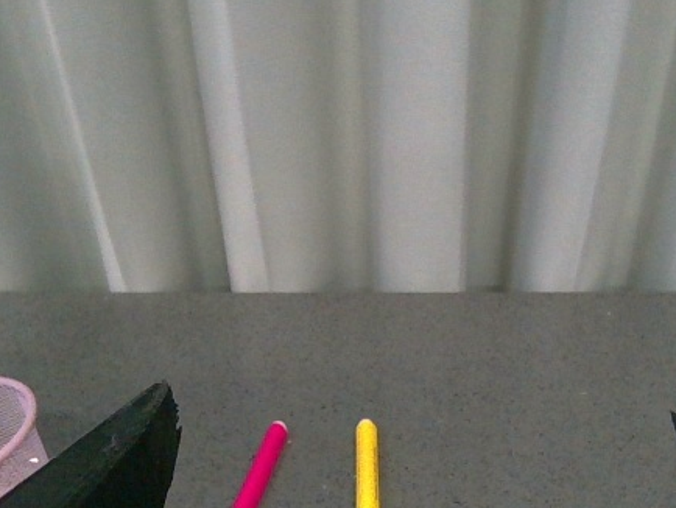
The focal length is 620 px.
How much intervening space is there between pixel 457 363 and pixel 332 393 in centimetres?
11.4

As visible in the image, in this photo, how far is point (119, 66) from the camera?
565mm

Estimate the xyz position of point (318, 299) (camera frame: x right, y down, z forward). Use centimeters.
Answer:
(-2.0, 4.8, 64.7)

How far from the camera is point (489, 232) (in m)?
0.653

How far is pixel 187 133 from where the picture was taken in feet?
2.059

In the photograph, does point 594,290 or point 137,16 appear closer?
point 137,16

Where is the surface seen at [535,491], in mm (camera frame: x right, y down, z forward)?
(134, 162, 411)

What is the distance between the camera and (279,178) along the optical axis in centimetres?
60.3

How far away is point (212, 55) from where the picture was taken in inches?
21.52

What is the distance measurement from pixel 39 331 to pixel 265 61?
1.111 feet

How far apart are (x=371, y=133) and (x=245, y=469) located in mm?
325

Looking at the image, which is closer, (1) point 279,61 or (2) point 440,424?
(2) point 440,424

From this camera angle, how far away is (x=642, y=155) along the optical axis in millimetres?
590

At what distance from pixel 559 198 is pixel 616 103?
0.102 metres

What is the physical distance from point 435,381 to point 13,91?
48.0 cm

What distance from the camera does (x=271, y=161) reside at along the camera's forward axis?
591 mm

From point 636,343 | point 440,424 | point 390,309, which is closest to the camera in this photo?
point 440,424

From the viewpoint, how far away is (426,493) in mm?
414

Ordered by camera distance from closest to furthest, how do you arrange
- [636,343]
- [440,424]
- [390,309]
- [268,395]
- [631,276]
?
1. [440,424]
2. [268,395]
3. [636,343]
4. [390,309]
5. [631,276]

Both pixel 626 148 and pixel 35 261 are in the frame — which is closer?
pixel 626 148

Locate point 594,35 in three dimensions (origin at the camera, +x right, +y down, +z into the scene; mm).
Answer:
(218, -186, 518)

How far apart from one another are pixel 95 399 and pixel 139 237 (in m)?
0.188

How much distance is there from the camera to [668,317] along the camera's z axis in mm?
590
